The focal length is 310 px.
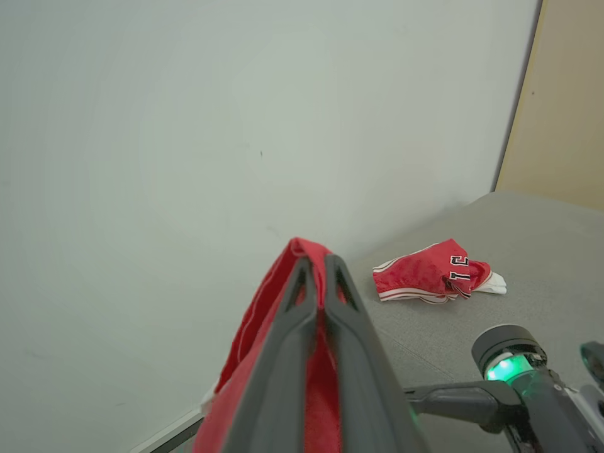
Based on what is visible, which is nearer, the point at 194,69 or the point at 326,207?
the point at 194,69

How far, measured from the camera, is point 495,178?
161.7 centimetres

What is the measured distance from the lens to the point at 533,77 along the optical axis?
1328mm

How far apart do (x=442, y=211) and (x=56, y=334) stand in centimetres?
127.3

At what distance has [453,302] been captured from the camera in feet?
1.831

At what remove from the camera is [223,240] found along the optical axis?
0.599 m

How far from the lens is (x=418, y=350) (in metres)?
0.499

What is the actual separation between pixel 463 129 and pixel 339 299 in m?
1.287

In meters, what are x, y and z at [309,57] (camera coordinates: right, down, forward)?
(0.016, -0.329, 0.607)

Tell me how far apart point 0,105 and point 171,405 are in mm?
590

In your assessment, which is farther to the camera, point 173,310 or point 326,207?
point 326,207

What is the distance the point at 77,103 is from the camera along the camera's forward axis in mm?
394

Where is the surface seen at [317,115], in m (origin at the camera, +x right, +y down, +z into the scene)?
(0.033, -0.237, 0.664)

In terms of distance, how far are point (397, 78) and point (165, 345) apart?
826mm

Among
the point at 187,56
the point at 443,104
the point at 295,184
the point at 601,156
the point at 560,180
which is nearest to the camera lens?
the point at 187,56

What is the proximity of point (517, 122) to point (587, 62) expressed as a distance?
33.0cm

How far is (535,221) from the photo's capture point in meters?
0.860

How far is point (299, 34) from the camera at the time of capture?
1.891 ft

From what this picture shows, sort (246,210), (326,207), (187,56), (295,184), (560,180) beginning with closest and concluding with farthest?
(187,56) < (246,210) < (295,184) < (326,207) < (560,180)

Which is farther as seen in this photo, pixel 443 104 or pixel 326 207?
pixel 443 104

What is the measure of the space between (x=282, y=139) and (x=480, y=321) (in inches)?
19.72

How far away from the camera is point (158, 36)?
433 mm

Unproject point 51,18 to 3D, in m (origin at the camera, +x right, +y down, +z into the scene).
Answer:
(-0.289, -0.241, 0.354)
